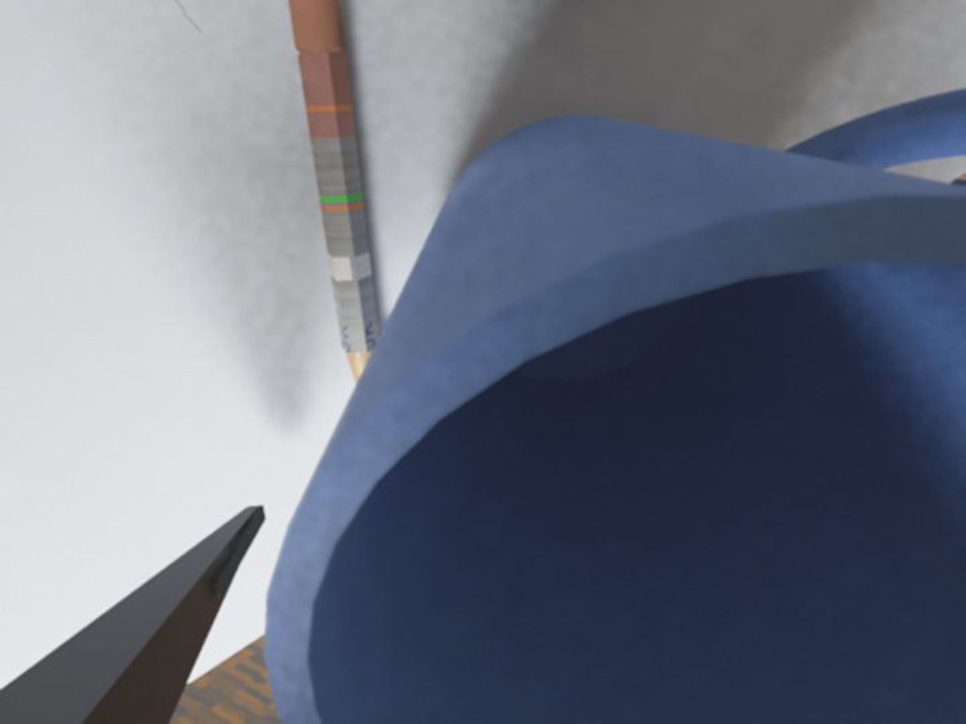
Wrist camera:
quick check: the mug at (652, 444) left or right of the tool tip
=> right
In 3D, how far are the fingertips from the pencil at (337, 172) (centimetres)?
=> 9.3 centimetres
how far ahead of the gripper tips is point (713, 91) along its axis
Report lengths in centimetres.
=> 1.6 centimetres
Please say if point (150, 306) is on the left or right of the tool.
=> left
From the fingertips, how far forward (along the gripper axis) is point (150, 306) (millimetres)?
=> 18 millimetres
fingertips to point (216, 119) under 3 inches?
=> no
